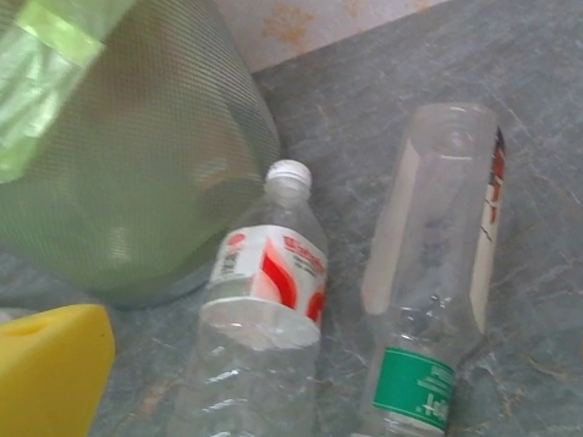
If the green label @ (413, 390) were nudged slightly to the right from the camera's view, would the green label @ (413, 390) and the red-and-white label @ (284, 265) end up closer together or further apart?
A: closer together
B: further apart
B
Is it untrue that the green label @ (413, 390) is not right of the red-and-white label @ (284, 265)?
A: yes
B: no
A
